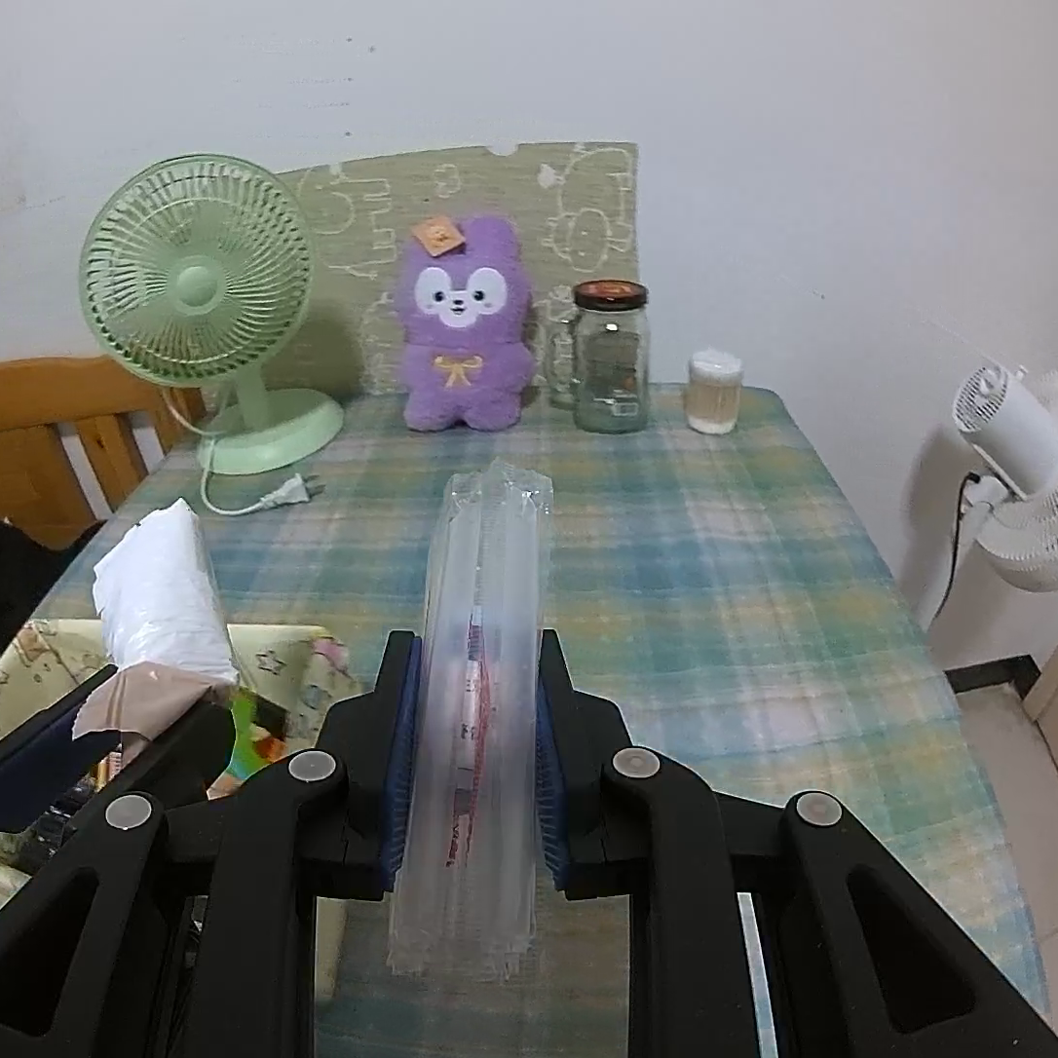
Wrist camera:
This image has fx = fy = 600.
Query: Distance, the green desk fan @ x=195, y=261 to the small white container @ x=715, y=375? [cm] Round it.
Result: roughly 48 cm
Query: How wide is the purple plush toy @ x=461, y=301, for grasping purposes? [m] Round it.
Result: roughly 0.12 m
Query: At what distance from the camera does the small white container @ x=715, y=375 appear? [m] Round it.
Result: roughly 0.54 m
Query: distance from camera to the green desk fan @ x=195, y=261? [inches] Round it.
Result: roughly 17 in
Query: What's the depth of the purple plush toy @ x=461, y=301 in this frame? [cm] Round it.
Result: roughly 56 cm
